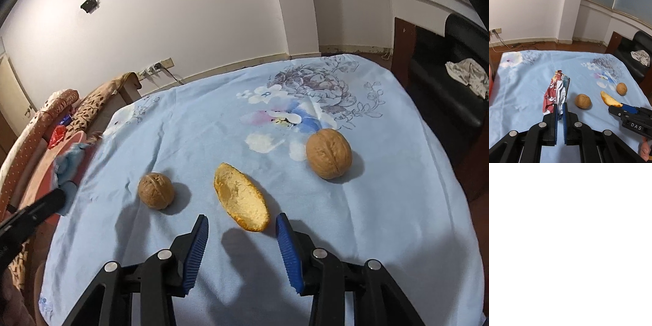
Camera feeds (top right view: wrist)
**Question:** Camera distance of the crumpled wrapper at (557, 91)?
**Answer:** ~12.3 cm

**Question:** Which is nearer to the camera, would you say: the surface at (544, 3) or the blue floral cloth at (528, 78)?
**Answer:** the blue floral cloth at (528, 78)

**Question:** Verify: the surface at (629, 110) has smaller depth from the camera than the surface at (546, 131). (Y/N)
**Answer:** N

**Question:** Which object lies further away from the lens, the surface at (571, 121) or the surface at (627, 55)?
**Answer:** the surface at (627, 55)

**Question:** What's the z-distance of the surface at (514, 135) from the camera?
**Answer:** ~5.7 cm

**Question:** Estimate depth: the surface at (535, 43).
**Answer:** ~143.2 cm

